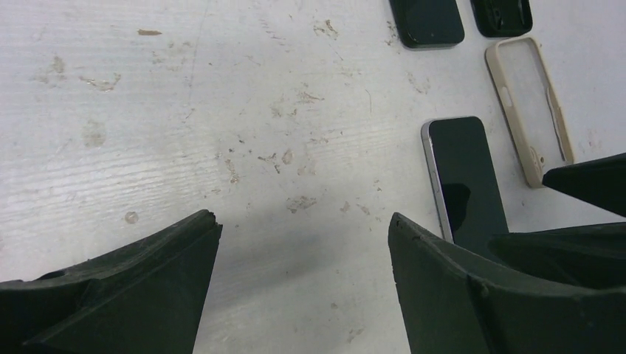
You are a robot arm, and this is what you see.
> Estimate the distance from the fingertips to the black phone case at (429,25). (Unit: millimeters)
223
